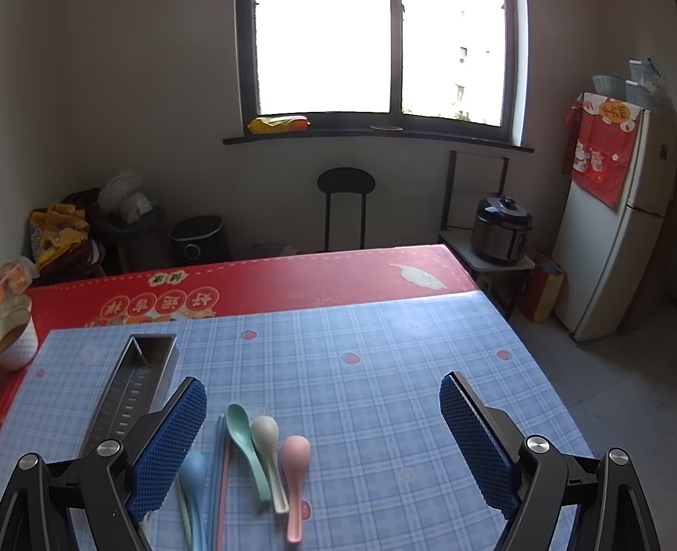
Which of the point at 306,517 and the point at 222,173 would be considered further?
the point at 222,173

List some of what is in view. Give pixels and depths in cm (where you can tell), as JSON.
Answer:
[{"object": "green spoon", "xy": [242, 435], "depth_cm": 36.1}, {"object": "pink spoon", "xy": [295, 466], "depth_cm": 32.5}, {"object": "blue spoon", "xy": [194, 477], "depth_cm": 29.8}, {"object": "grey-white spoon", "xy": [268, 446], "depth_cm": 34.9}, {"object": "fridge", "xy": [611, 243]}]

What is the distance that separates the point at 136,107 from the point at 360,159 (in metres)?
1.034

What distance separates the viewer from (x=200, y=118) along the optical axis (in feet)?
3.775

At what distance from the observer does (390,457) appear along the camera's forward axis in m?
0.352

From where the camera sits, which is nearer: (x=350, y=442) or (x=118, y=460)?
(x=118, y=460)

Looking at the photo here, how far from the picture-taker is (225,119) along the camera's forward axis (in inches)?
46.50

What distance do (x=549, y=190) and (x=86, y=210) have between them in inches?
93.25

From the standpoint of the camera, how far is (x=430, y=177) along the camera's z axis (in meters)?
1.478

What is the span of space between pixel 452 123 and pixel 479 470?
1718 millimetres

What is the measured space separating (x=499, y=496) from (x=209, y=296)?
64.8cm

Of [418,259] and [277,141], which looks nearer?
[418,259]

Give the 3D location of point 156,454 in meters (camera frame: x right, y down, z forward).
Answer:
(-0.051, 0.049, 0.069)

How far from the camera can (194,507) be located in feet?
0.889

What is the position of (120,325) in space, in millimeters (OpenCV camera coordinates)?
(-443, 97, 540)

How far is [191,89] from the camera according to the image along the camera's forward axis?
1.080 metres

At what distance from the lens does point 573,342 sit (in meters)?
1.492

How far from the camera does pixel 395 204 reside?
1.523 metres
